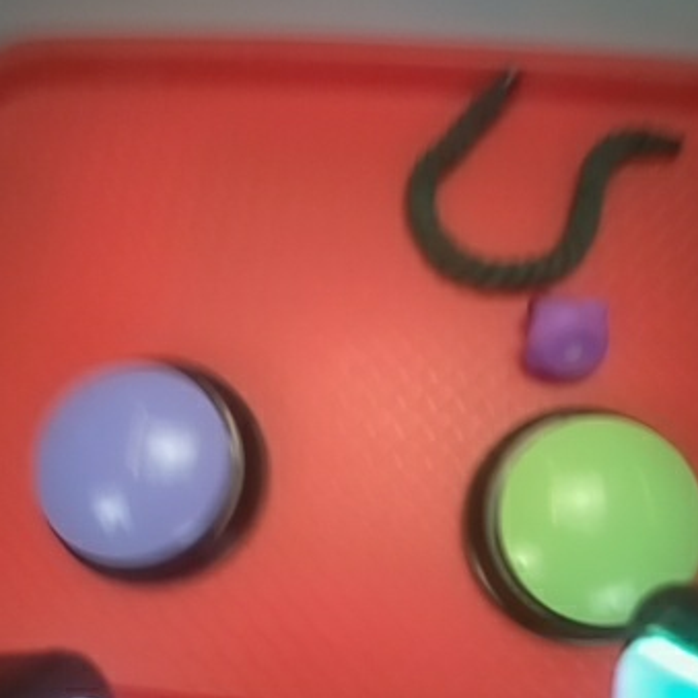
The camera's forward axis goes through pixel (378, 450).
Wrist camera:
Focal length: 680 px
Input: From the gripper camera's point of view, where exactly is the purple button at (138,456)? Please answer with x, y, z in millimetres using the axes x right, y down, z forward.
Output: (-84, 2, 236)
